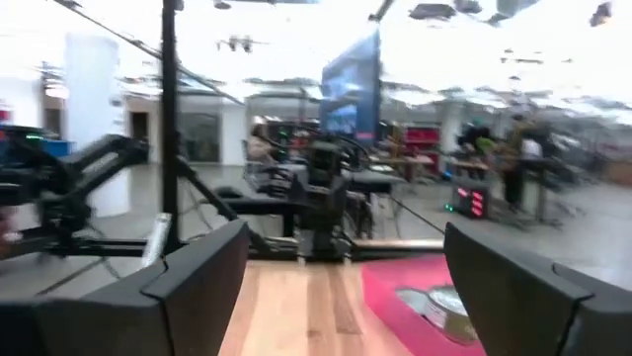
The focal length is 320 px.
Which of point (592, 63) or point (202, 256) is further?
point (592, 63)

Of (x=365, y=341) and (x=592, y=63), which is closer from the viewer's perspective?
(x=365, y=341)

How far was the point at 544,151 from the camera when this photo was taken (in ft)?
13.80

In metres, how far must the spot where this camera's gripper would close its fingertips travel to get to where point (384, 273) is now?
0.52

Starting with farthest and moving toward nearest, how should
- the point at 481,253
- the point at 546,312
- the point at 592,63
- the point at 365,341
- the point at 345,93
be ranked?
the point at 592,63 → the point at 345,93 → the point at 365,341 → the point at 481,253 → the point at 546,312

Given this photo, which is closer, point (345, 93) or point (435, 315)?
point (435, 315)

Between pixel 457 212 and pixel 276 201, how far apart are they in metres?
4.43

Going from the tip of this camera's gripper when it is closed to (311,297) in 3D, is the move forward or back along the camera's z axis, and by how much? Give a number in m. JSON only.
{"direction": "forward", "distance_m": 0.476}

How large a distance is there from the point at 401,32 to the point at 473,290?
521.3 cm

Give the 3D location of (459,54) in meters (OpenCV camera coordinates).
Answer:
(2.172, -1.880, 4.854)

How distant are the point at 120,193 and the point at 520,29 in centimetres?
600.7

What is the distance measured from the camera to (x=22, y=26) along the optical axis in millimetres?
3794

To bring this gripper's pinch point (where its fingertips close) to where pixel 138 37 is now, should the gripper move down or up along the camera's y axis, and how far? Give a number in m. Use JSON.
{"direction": "up", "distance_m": 1.869}

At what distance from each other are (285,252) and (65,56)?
4.25 m

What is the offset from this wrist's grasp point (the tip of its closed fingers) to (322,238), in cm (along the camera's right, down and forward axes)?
(0.4, 12.4, 65.9)

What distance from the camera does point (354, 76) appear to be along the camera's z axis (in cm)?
122.8

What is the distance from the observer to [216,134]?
5.03m

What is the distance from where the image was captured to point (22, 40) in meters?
3.84

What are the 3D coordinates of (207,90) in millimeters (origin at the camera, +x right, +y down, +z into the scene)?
(-1669, -1357, 4930)

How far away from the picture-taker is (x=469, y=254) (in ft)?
0.30

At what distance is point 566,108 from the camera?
472.4 centimetres

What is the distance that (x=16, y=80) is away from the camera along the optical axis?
3877mm

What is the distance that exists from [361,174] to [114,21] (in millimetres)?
4192

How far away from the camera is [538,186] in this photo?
444.9 cm

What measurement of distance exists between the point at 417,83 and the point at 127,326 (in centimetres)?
546.1

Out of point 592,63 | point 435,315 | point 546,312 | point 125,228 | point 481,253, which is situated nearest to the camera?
point 546,312

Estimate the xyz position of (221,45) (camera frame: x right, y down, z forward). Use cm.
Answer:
(-141.1, -197.6, 476.8)
